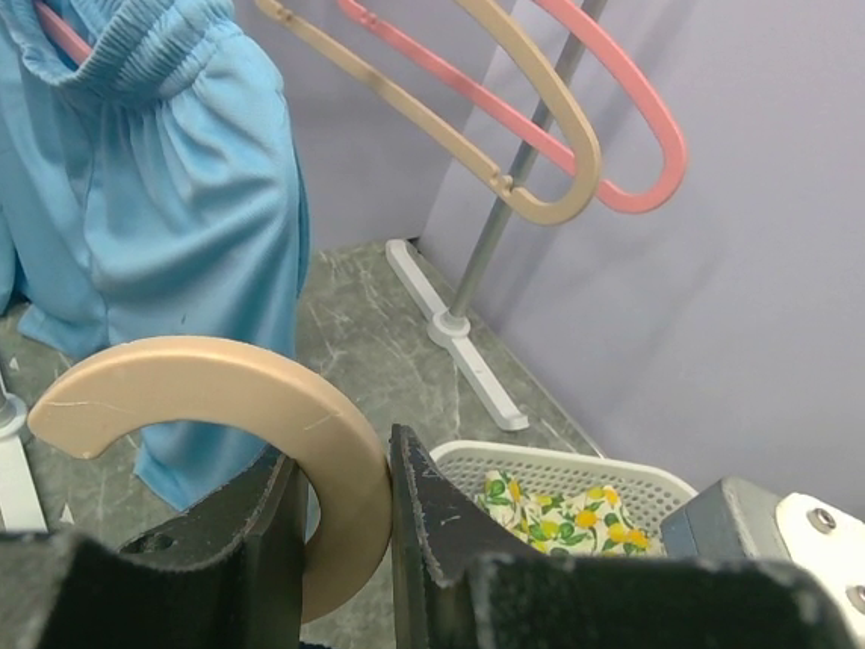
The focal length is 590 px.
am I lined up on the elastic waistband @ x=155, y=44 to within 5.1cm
no

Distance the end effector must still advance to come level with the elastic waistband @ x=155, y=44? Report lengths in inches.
8.5in

